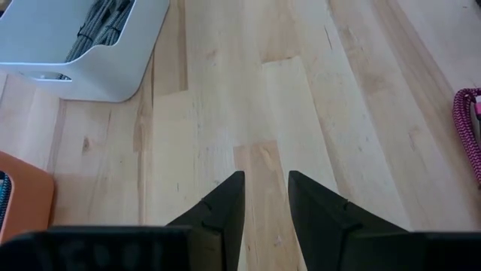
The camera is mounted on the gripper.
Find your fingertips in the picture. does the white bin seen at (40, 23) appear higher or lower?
In the picture, the white bin seen at (40, 23) appears higher than the fingertips.

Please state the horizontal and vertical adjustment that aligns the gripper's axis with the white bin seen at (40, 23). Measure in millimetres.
You'd move 257 millimetres to the left and 86 millimetres up.

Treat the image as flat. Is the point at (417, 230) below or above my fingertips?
In the image, the point at (417, 230) is below the fingertips.

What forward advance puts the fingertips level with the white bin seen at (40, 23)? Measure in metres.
Approximately 0.226 metres.

